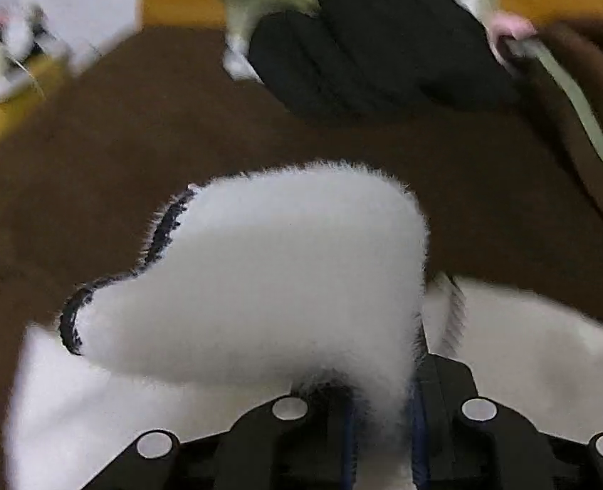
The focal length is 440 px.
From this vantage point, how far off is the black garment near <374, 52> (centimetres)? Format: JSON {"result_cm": 72.4}
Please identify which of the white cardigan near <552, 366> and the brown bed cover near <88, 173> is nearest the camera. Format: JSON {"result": "white cardigan"}
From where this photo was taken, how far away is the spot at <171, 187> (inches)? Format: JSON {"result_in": 19.9}
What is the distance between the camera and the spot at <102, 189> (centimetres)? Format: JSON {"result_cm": 48.7}
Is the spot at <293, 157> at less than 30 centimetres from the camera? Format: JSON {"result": false}
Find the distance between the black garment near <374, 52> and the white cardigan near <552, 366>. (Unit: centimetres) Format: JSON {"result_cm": 60.8}
